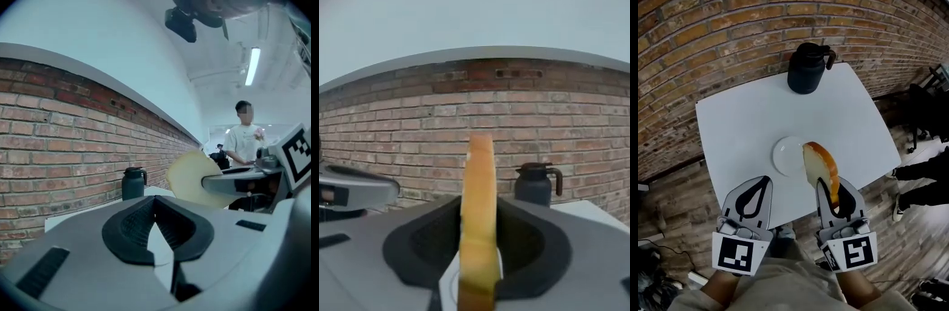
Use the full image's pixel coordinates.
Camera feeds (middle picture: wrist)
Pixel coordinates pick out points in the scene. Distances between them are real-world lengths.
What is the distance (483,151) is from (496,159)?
48.5 cm

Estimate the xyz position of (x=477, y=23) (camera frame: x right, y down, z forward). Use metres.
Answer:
(0.000, -0.522, 0.389)

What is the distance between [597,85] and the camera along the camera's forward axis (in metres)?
0.465

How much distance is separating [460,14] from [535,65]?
0.409m

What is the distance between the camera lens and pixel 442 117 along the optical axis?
594 millimetres

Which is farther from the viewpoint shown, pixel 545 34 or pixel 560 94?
pixel 560 94

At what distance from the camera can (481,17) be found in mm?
383

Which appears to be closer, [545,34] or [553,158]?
[545,34]

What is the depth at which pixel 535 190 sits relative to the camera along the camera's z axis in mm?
430

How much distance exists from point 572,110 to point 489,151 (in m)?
0.622

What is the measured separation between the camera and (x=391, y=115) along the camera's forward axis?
628mm

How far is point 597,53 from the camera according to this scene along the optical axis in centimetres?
33.4

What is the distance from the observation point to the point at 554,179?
0.536m

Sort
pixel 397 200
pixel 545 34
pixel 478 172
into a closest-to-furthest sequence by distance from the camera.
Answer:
pixel 478 172 < pixel 545 34 < pixel 397 200

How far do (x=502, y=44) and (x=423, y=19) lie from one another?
0.393 metres

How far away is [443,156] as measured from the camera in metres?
0.616

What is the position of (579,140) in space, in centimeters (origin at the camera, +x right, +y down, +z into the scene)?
(47.7, -5.6, 52.0)
